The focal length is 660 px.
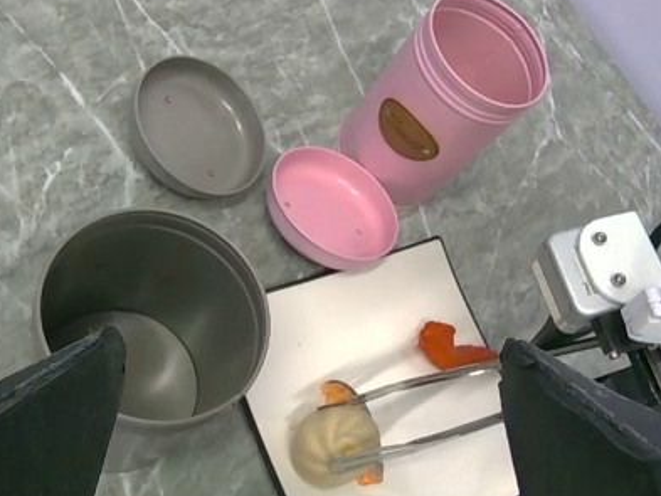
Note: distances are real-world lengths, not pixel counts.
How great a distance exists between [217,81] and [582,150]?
16.62 inches

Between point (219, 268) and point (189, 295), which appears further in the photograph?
point (189, 295)

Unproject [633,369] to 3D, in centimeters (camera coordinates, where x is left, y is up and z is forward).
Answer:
(-14.8, -5.9, 31.6)

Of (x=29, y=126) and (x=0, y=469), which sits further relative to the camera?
(x=29, y=126)

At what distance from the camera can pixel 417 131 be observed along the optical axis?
0.498 meters

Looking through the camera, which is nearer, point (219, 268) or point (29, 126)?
point (219, 268)

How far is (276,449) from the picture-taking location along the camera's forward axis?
0.436 meters

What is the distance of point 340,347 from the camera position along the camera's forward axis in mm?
491

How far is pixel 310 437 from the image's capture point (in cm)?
42.3

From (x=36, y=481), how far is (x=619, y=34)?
925mm

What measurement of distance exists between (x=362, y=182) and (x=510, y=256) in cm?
16.7

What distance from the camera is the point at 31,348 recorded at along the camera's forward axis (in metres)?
0.415

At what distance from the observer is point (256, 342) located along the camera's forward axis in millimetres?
322

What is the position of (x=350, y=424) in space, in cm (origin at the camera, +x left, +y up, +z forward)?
(-1.3, -11.5, 42.5)

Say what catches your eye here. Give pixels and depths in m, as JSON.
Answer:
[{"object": "pink lid", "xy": [333, 207], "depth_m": 0.547}, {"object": "steel inner pot", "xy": [153, 313], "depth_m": 0.432}, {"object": "shallow steel lid", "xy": [199, 126], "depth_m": 0.527}, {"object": "pink lunch box", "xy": [460, 84], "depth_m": 0.454}]

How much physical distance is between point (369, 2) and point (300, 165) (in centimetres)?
24.3

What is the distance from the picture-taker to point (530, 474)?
124 millimetres

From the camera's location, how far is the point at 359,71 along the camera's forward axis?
0.636 meters
